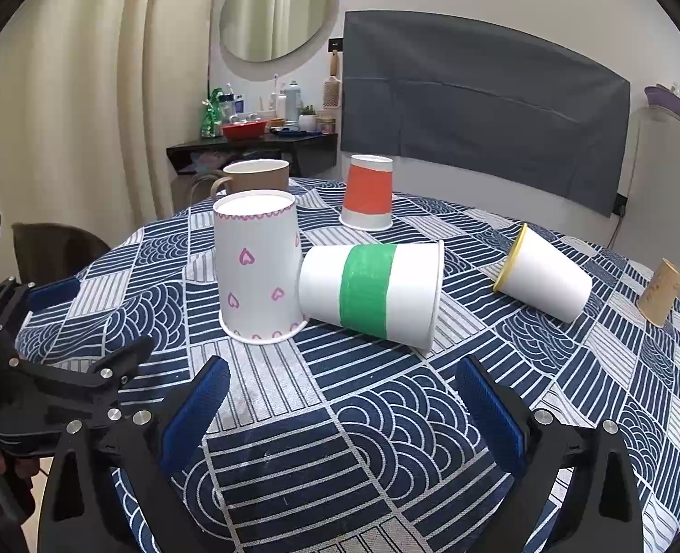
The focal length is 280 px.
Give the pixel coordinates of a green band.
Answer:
[372,291]

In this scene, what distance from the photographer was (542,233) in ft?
1.36

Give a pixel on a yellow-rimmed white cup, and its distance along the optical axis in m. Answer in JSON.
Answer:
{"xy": [545, 273], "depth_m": 0.199}

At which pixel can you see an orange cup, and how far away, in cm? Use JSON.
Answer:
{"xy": [368, 193], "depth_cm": 33.7}

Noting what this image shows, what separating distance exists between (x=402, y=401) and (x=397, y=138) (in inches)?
38.31

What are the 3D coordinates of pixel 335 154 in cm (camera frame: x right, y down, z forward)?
(-1.7, -47.1, 102.3)

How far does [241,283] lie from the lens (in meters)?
0.17

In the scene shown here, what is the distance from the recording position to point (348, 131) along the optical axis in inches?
38.17

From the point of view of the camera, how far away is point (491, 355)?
182mm

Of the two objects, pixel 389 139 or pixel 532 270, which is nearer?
pixel 532 270

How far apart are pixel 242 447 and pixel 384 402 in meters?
0.08

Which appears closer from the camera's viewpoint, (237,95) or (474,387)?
(474,387)

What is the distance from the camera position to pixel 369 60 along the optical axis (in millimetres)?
798

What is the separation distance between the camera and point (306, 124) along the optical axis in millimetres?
955

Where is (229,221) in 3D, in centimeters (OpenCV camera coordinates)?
(-6.2, -3.1, 14.9)

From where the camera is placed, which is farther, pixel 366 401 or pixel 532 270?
pixel 532 270

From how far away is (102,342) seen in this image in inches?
5.90

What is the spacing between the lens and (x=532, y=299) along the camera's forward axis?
21.7 centimetres

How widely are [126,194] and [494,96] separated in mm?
1379

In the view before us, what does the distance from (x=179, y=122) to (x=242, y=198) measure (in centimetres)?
110.4

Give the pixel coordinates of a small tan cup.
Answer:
(661, 291)
